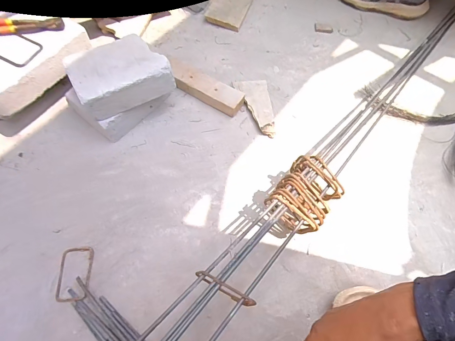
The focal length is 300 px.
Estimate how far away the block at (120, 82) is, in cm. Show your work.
Edges: (76, 95), (167, 58)
Real size ~ 21.5 cm
Size in pixels = sqrt((167 - 76)**2 + (95 - 58)**2) = 98 px
Depth = focal length * real size / size in pixels = 300 * 21.5 / 98 = 65.8 cm
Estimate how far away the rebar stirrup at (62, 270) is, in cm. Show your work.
Edges: (79, 247), (70, 302)
Real size ~ 10.9 cm
Size in pixels = sqrt((79 - 70)**2 + (302 - 247)**2) = 56 px
Depth = focal length * real size / size in pixels = 300 * 10.9 / 56 = 58.4 cm
